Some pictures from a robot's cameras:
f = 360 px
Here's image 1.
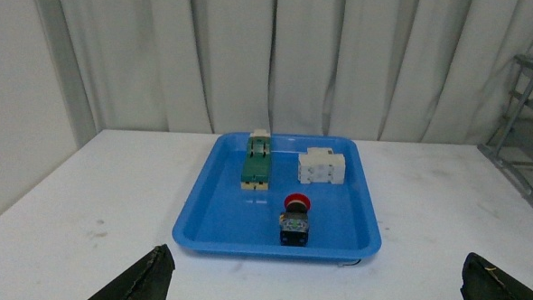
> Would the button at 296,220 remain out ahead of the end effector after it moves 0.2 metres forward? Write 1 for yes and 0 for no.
1
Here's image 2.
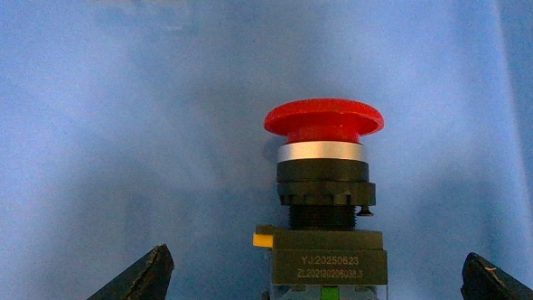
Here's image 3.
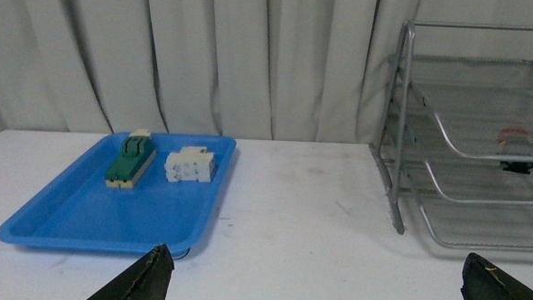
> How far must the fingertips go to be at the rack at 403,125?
0.438 metres
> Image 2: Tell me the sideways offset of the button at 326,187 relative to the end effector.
0.005 metres to the right
